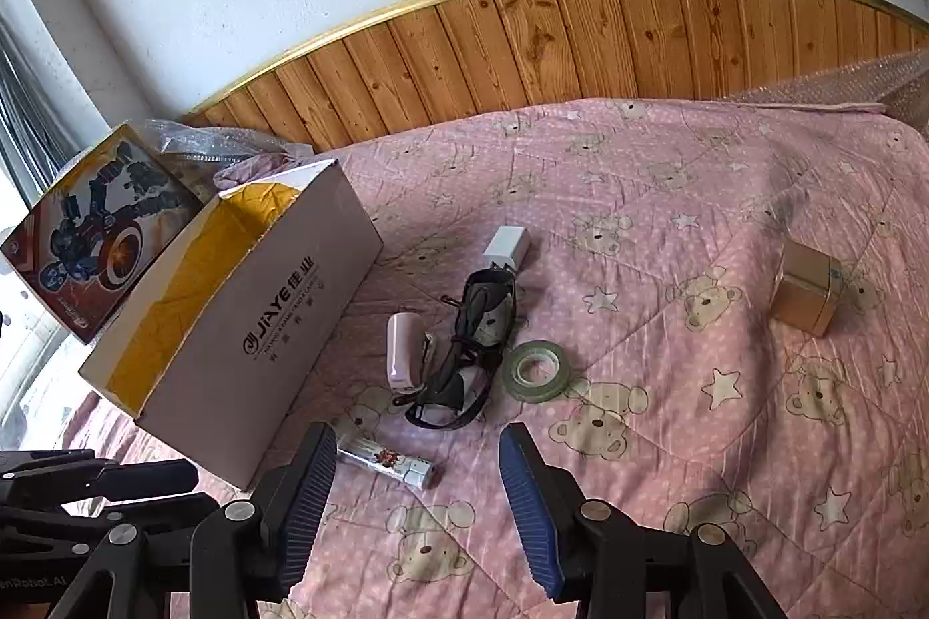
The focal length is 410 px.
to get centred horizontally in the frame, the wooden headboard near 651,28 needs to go left.
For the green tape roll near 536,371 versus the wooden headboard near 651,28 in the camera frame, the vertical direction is down.
